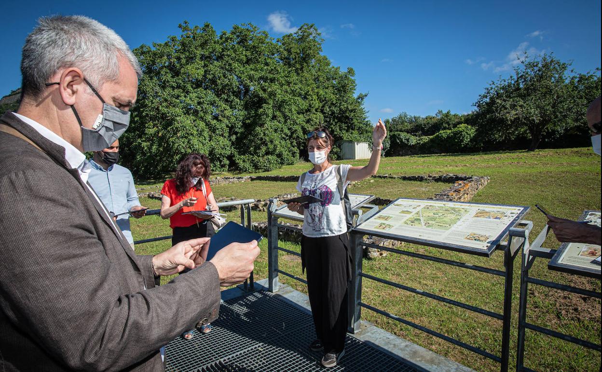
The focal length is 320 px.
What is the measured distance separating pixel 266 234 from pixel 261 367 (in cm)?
489

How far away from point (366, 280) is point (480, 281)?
1766mm

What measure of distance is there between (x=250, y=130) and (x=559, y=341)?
25.3m

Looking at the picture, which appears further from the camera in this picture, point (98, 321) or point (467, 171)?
point (467, 171)

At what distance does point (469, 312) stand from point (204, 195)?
148 inches

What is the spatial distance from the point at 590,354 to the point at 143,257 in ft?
14.1

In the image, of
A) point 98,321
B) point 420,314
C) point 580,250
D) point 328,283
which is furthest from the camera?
point 420,314

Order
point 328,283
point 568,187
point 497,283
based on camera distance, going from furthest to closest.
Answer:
1. point 568,187
2. point 497,283
3. point 328,283

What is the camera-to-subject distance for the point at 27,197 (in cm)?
89

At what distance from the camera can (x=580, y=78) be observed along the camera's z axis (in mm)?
19969

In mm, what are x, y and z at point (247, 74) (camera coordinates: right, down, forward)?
(-4468, -9237, 26516)

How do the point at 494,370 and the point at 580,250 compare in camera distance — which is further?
the point at 494,370

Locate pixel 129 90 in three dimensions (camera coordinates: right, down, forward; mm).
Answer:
(-748, -416, 1388)

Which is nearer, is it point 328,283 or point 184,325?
point 184,325

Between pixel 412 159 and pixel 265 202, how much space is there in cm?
2472

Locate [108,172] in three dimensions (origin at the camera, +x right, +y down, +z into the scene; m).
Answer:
(-2.12, -0.15, 3.52)

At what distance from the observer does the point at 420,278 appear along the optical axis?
5.25 m

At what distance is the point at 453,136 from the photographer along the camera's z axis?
1704 inches

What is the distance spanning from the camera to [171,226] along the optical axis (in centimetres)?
383

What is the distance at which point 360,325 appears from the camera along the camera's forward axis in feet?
11.5

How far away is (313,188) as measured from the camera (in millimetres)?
3172

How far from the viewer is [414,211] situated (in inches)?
126

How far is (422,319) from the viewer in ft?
13.2
